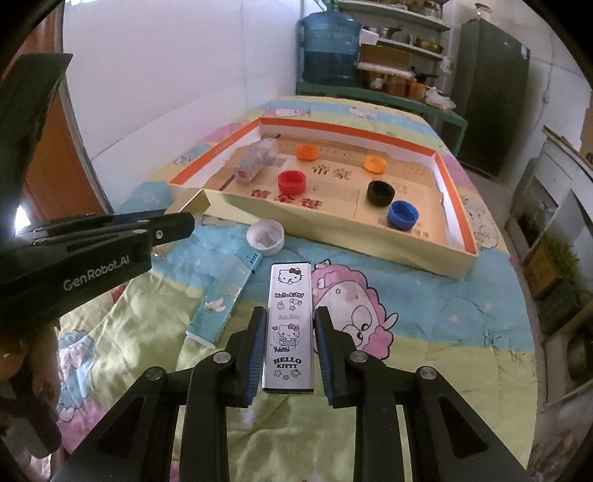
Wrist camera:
Am I right that the spot at pixel (209,179) is closer to the camera than the spot at pixel (176,229), or not? Yes or no?
=> no
Order the spot at pixel (178,227) and the spot at pixel (451,300) by distance to the camera: which is closest?
=> spot at pixel (178,227)
Now find how far the spot at pixel (209,179) is from the spot at pixel (176,229). Measure in centimetres. Leave out the unit.
=> 15.4
